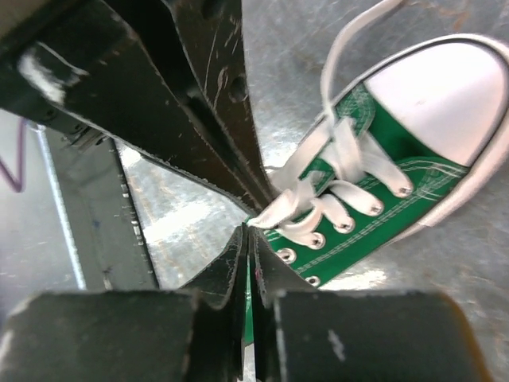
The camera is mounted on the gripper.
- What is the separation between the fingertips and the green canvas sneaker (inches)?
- 3.5 inches
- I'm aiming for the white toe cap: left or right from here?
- right
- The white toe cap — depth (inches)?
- 6.1 inches
